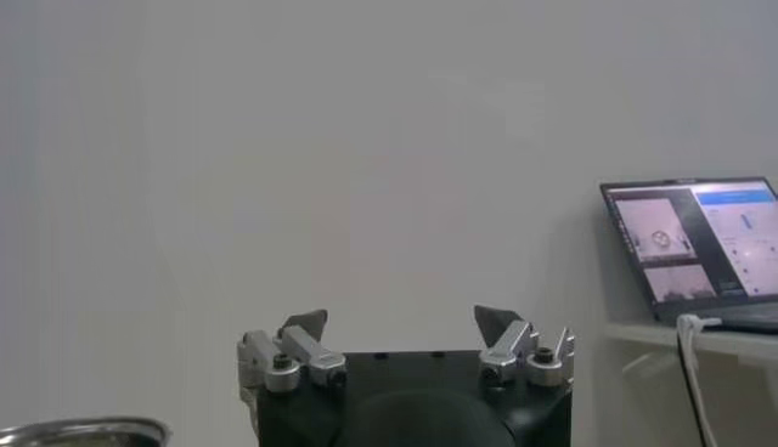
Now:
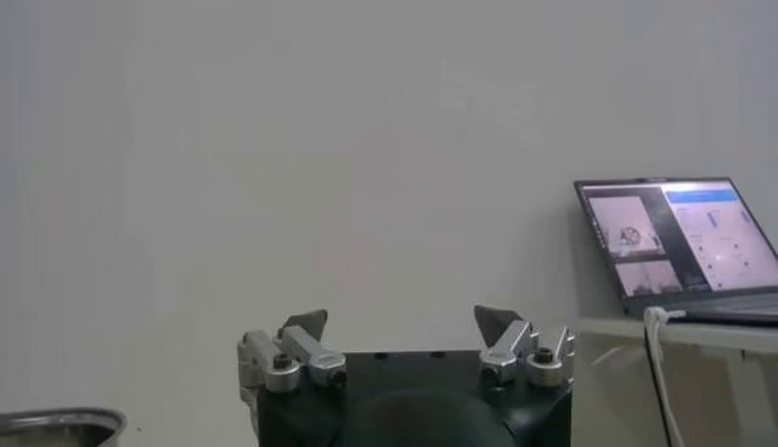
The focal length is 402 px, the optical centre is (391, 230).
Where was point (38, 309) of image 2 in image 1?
[77, 317]
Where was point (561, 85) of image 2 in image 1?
[584, 87]
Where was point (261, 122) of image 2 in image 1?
[286, 132]
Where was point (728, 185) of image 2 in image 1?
[763, 185]
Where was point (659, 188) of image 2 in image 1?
[689, 190]
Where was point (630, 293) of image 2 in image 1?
[660, 298]
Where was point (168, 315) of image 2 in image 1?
[198, 323]
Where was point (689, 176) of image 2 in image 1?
[721, 177]
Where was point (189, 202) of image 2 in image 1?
[217, 212]
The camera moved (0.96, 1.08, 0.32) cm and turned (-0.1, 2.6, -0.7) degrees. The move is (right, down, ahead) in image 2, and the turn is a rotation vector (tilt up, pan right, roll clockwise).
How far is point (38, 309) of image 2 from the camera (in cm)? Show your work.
In image 1: (77, 317)
Lens distortion: small
Without the rotation = (77, 317) rotated by (0.1, -2.6, 0.7) degrees = (46, 315)
Shift in x = 46 − 38 = 8 px, too small to triangulate
Depth by eye ≈ 58.5 cm
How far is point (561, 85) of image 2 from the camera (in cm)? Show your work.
In image 1: (584, 87)
Lens distortion: small
Without the rotation = (584, 87) rotated by (0.1, -2.6, 0.7) degrees = (564, 91)
Shift in y = 91 − 85 = 6 px, too small to triangulate
Depth by eye ≈ 78.0 cm
